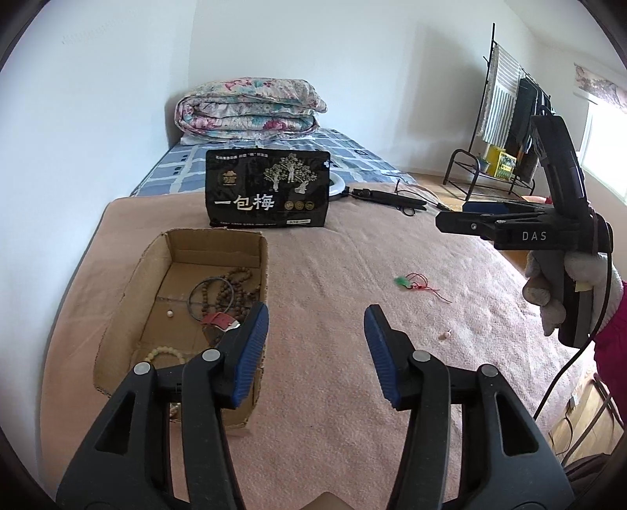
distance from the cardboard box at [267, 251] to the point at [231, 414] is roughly 20.4 cm
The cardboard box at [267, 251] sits 31.2 cm from the camera.
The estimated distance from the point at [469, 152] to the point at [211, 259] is 210.6 cm.
